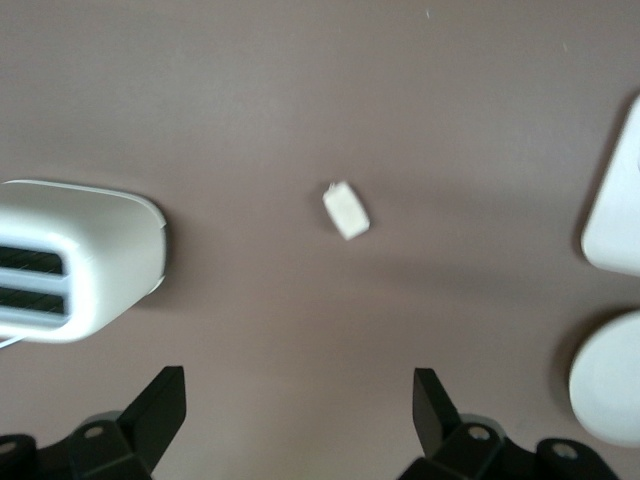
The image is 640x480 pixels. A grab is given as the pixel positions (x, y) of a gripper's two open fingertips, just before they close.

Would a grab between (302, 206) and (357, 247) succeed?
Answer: No

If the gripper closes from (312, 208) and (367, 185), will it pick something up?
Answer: Yes

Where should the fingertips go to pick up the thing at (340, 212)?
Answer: [[325, 218], [365, 196]]

